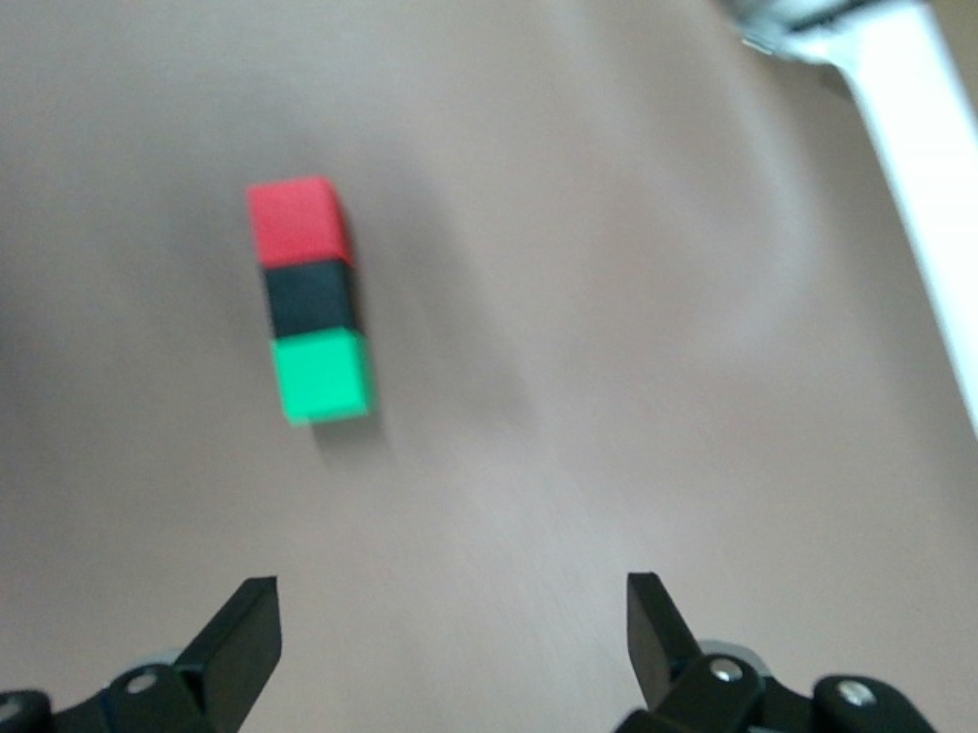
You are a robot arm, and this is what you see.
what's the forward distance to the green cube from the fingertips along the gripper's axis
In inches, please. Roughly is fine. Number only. 4
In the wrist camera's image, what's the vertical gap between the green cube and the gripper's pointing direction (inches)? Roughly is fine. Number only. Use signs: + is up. 2
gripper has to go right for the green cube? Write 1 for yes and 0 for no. 0
